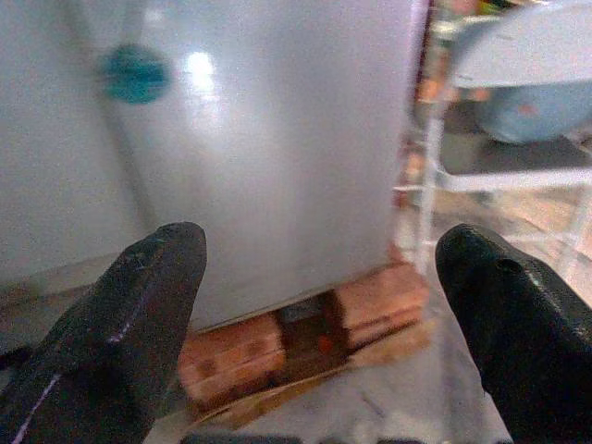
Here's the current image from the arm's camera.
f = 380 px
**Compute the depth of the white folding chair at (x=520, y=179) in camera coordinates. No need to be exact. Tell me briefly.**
84 centimetres or so.

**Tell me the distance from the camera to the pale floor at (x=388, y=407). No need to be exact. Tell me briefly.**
Depth: 83 centimetres.

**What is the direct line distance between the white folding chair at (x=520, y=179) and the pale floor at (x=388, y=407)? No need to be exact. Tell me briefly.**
Around 59 centimetres.

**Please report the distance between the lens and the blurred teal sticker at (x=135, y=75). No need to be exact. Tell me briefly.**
It's roughly 45 centimetres from the lens.

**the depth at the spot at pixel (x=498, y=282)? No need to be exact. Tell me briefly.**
8 centimetres or so.

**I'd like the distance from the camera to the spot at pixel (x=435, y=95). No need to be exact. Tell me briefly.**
The spot at pixel (x=435, y=95) sits about 80 centimetres away.

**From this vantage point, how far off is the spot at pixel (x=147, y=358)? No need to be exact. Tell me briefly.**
Its depth is about 7 centimetres.

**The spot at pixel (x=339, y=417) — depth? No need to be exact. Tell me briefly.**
Maybe 82 centimetres.

